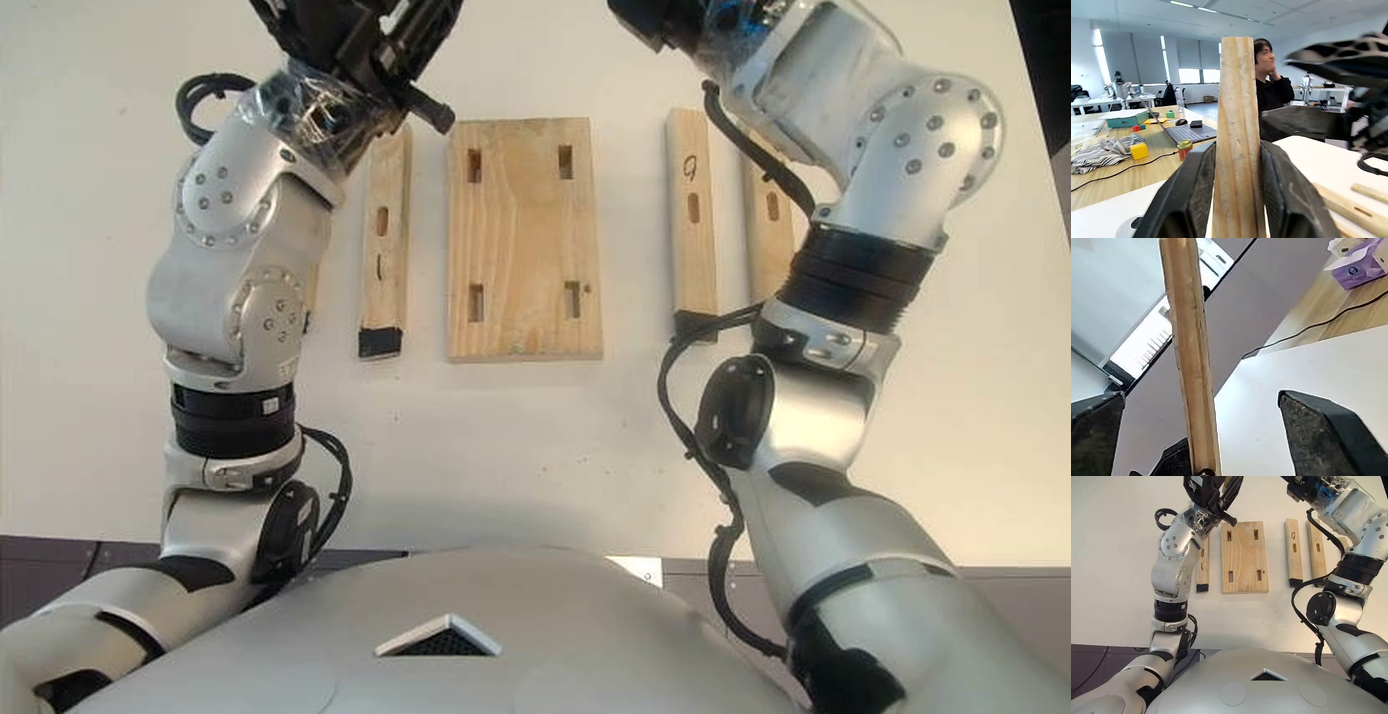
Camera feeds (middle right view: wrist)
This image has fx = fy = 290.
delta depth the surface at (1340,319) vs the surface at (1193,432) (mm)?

581 millimetres

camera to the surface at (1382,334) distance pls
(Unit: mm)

520 millimetres

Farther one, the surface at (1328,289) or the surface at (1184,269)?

The surface at (1328,289)

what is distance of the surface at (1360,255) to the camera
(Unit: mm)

726 millimetres

